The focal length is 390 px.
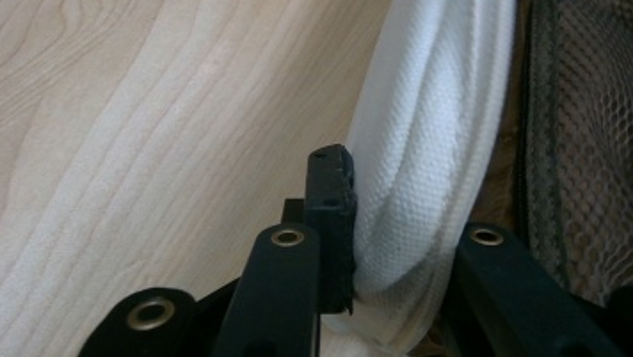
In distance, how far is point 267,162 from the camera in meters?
0.170

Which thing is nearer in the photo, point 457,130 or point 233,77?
point 457,130

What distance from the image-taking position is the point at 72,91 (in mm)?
166

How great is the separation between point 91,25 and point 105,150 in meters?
0.061

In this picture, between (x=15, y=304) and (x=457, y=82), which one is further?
(x=15, y=304)

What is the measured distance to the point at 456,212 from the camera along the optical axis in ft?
0.249

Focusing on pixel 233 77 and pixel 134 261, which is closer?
pixel 134 261

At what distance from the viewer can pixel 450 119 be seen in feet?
0.255

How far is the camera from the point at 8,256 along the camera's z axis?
5.57 inches

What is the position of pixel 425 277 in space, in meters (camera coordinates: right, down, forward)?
(0.023, 0.021, 0.078)

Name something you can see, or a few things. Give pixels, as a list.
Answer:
- mesh pocket (594, 142)

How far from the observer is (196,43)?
184 mm

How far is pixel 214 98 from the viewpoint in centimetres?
17.6

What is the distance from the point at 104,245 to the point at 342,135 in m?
0.107

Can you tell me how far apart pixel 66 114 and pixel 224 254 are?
0.285ft

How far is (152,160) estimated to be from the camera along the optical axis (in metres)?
0.162

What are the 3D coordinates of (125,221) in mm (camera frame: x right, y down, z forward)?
(-73, 17, 152)

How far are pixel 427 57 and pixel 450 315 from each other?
5.4cm
